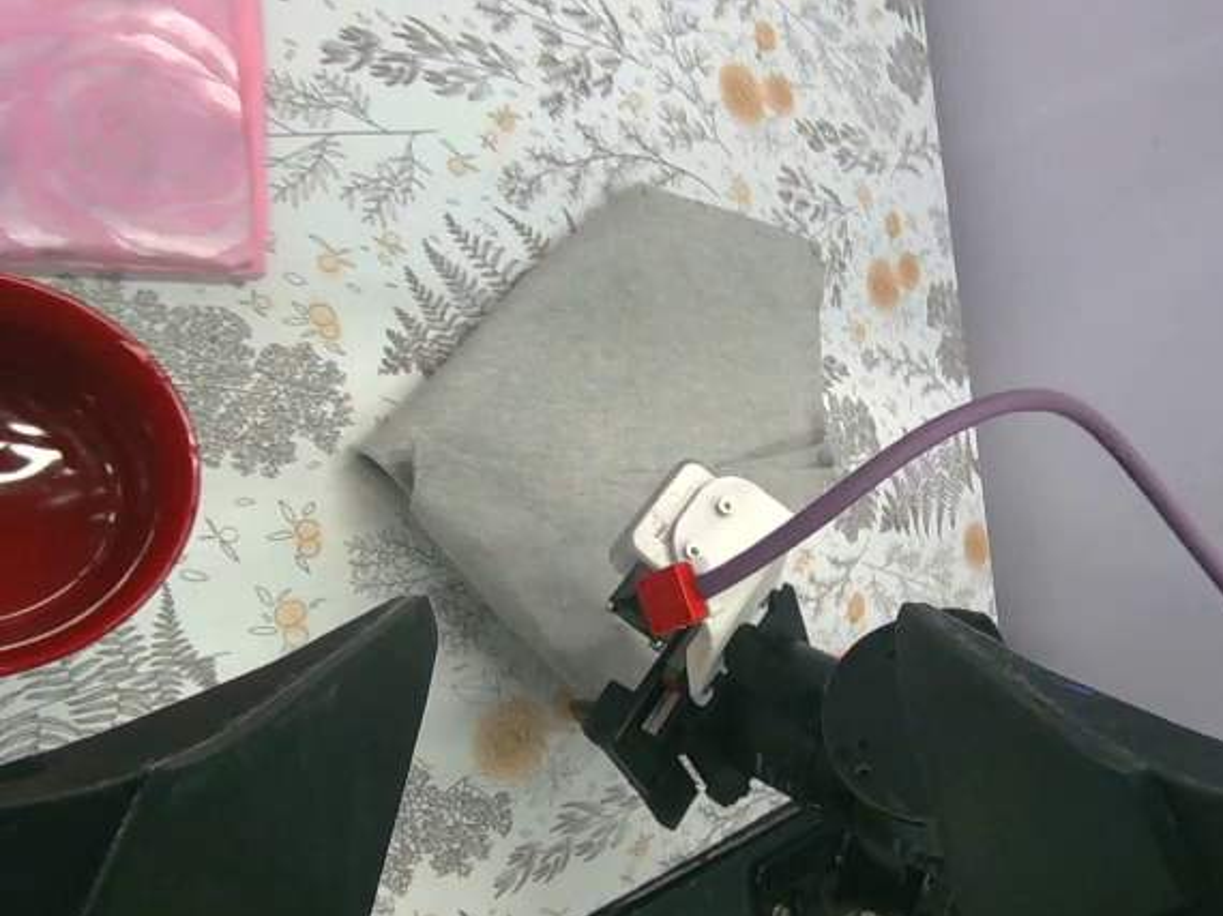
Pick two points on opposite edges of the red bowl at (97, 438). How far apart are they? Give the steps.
True size ≈ 8.6 cm
Edges: (99, 314), (99, 636)
Apparent size = 636 − 314 = 322 px
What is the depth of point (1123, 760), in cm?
7.8
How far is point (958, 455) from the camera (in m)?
0.710
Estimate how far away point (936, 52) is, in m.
0.749
